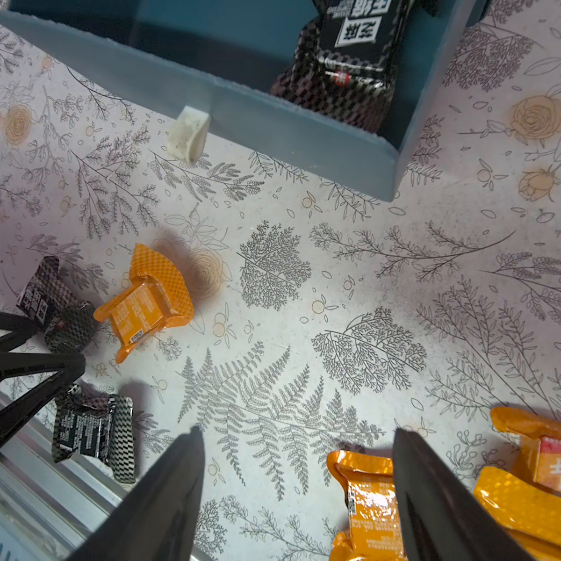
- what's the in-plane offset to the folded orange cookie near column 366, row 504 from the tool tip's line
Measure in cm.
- right: 4.4 centimetres, down: 11.9 centimetres
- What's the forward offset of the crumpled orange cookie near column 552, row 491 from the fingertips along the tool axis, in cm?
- 4.1 centimetres
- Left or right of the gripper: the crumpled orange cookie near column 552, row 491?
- right
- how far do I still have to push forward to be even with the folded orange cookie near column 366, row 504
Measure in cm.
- 5.4 centimetres
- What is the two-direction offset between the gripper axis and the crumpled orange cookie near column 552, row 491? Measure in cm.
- right: 13.7 centimetres, down: 8.4 centimetres
